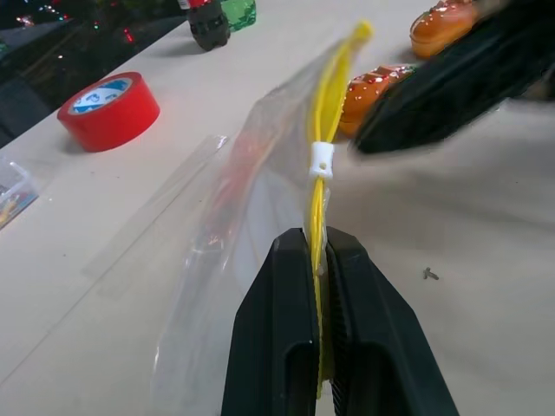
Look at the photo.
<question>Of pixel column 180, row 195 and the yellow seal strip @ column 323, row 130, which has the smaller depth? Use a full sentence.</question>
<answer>In this photo, of pixel column 180, row 195 and the yellow seal strip @ column 323, row 130, the one closer to the camera is the yellow seal strip @ column 323, row 130.</answer>
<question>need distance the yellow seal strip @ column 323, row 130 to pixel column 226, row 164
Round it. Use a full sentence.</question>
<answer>The distance separating the yellow seal strip @ column 323, row 130 and pixel column 226, row 164 is roughly 19 cm.</answer>
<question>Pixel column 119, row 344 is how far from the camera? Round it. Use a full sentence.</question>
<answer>The z-distance from the camera to pixel column 119, row 344 is 19 cm.</answer>
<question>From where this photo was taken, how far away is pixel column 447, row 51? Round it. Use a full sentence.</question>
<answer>Pixel column 447, row 51 has a depth from the camera of 11 cm.</answer>
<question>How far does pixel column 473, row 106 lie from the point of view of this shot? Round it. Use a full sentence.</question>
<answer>Along the camera's viewing axis, pixel column 473, row 106 is 11 cm out.</answer>
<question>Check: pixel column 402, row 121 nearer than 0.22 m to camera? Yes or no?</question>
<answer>Yes.</answer>
